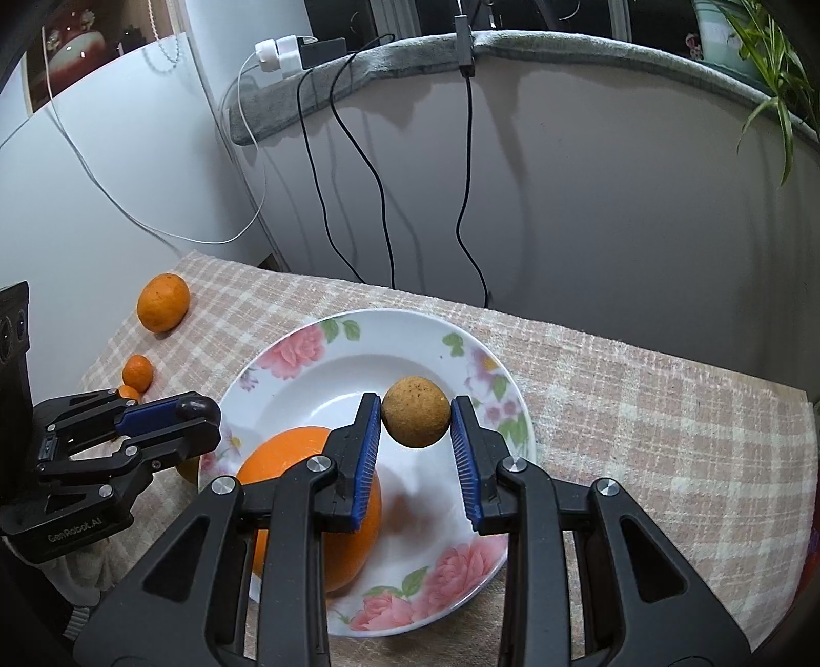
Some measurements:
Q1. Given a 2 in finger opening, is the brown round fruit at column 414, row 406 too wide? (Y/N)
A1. N

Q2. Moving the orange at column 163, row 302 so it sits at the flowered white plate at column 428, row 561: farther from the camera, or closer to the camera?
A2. closer

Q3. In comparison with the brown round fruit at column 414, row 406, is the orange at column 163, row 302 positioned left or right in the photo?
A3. left

